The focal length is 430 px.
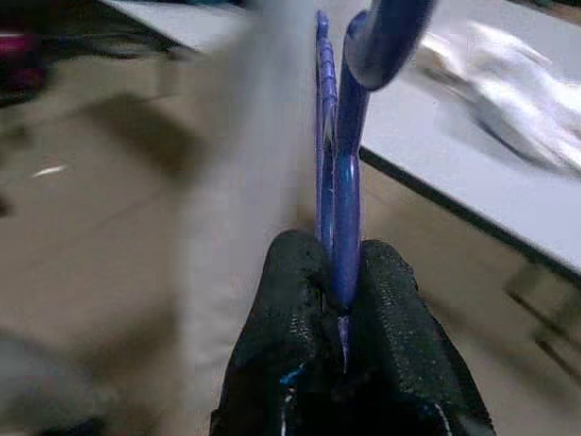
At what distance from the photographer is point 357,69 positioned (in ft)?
0.200

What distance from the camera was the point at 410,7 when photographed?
51 mm

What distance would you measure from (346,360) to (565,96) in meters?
0.456

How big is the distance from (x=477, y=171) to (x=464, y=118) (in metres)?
0.093

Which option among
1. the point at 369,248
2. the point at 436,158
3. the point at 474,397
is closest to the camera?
the point at 474,397

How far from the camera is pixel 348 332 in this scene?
0.072 meters

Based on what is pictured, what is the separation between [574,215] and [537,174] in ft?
0.190

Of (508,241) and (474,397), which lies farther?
(508,241)

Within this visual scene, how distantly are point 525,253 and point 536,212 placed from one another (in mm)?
46

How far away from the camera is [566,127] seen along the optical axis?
42.4 cm

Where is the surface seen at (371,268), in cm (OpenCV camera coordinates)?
(1.4, 0.9, 7.6)

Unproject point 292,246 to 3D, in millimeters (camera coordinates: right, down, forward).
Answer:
(0, 5, 79)

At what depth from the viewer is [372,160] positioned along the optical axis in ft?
1.371

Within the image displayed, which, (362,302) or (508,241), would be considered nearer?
(362,302)

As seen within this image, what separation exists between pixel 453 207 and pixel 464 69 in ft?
0.685

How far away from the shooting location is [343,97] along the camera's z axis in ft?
0.232

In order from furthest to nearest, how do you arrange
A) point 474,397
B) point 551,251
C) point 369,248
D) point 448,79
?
1. point 448,79
2. point 551,251
3. point 369,248
4. point 474,397

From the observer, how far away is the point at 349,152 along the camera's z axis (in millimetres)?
79

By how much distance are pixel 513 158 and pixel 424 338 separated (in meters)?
0.433

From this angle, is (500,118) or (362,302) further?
(500,118)

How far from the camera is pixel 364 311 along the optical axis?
0.230 ft

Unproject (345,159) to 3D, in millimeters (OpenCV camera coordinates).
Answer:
(10, -11, 79)

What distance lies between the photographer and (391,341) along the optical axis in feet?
0.202
